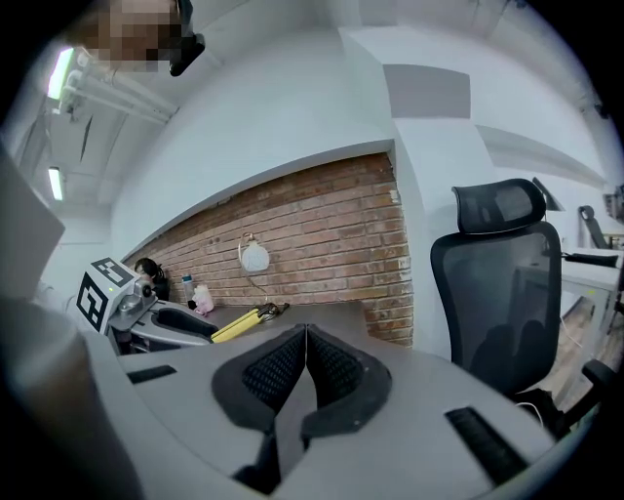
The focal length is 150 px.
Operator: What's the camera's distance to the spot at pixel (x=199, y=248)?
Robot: 923 millimeters
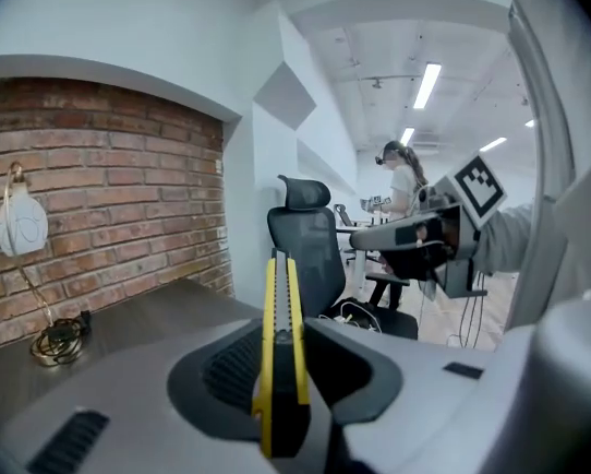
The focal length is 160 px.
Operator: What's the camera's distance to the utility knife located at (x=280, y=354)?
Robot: 94 millimeters
